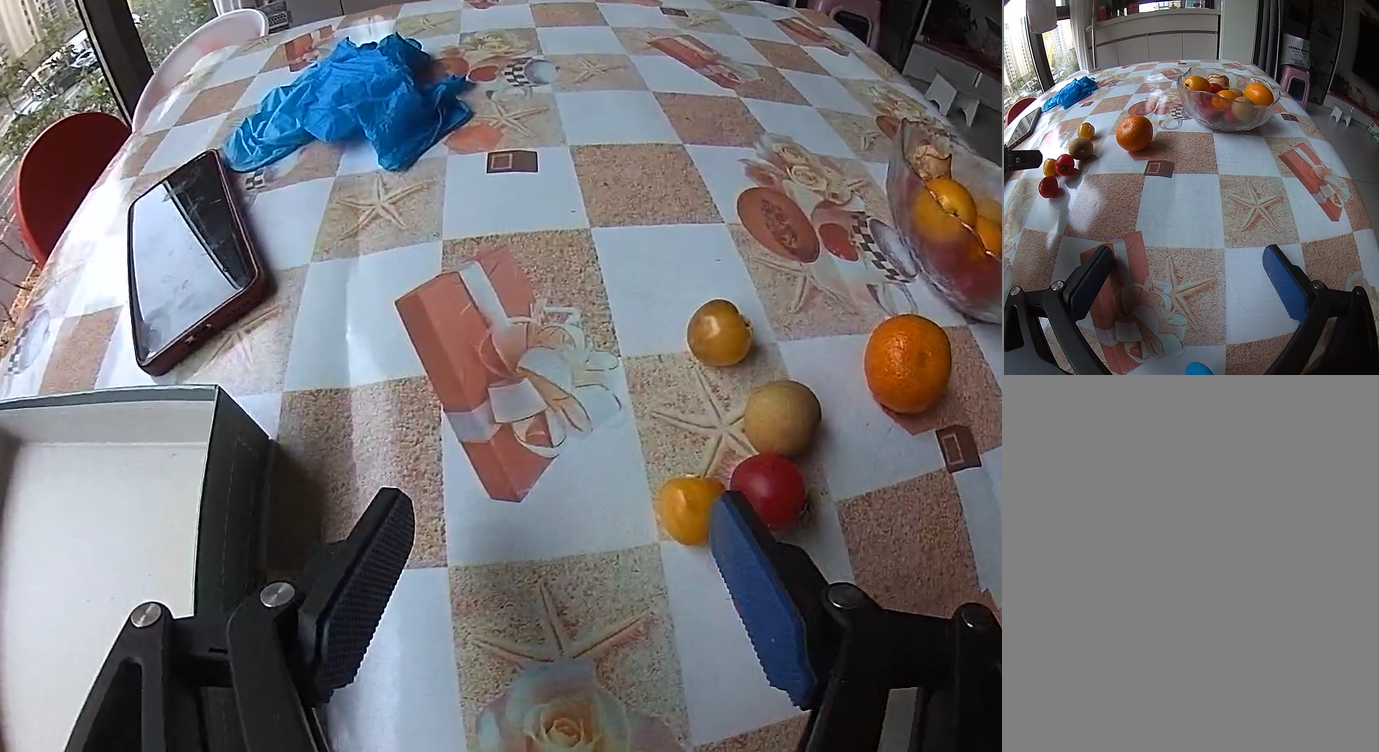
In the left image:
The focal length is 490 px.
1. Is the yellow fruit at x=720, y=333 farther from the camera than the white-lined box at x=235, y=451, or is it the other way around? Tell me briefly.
the yellow fruit
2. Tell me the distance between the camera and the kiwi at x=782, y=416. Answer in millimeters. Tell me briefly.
About 140 mm from the camera.
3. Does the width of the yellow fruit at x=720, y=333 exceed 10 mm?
yes
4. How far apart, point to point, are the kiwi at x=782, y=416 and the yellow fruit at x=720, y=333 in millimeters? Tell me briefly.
I'd say 37 mm.
